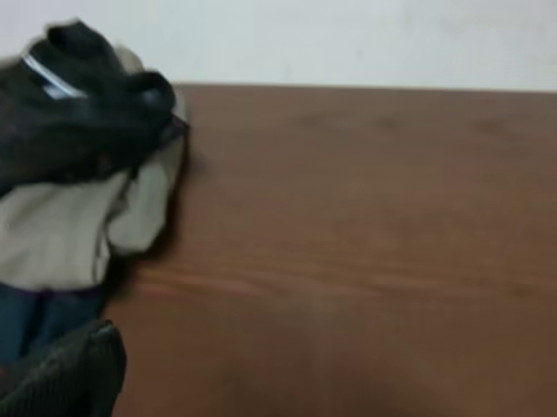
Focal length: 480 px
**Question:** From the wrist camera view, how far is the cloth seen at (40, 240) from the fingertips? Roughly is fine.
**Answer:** About 243 millimetres

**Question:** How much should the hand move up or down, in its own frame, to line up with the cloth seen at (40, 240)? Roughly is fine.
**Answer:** Down by 79 millimetres

